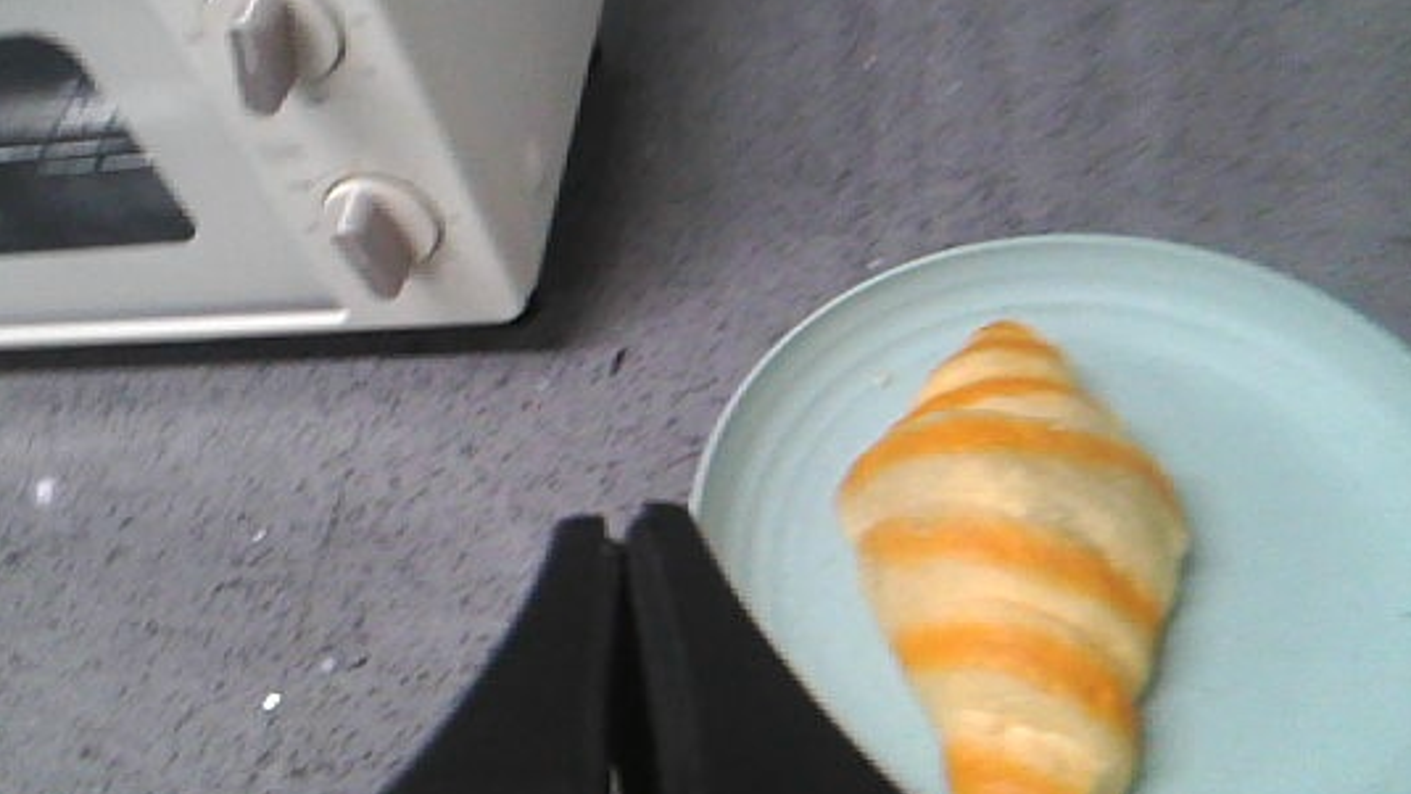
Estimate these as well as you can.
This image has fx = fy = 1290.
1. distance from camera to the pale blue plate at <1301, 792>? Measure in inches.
The depth is 11.5in.
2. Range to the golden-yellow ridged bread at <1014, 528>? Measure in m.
The camera is 0.304m from the golden-yellow ridged bread at <1014, 528>.
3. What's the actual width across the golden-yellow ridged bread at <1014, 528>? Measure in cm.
Approximately 7.4cm.
